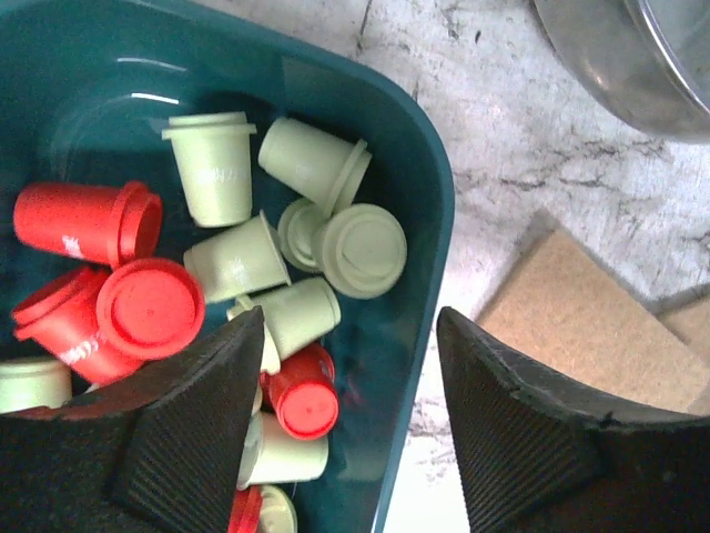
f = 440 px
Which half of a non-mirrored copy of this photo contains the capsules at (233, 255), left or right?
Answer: left
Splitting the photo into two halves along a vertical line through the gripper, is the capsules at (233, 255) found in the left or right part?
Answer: left
